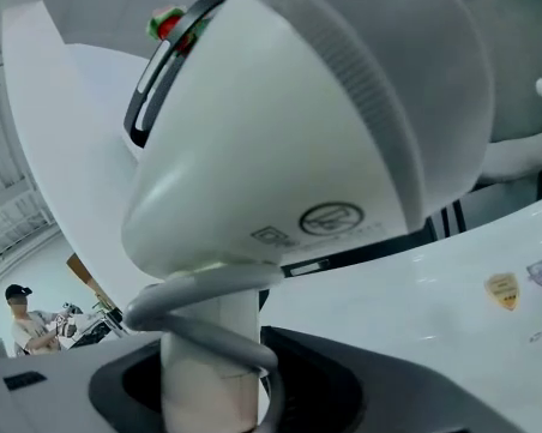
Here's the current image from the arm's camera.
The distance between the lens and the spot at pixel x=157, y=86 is 12.4 in.
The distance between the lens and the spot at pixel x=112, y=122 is 14.6 in.
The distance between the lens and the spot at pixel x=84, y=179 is 10.9 in.
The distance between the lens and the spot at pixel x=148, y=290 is 2.3 in.
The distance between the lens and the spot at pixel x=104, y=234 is 11.2 in.
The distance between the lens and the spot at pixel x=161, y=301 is 2.2 in.
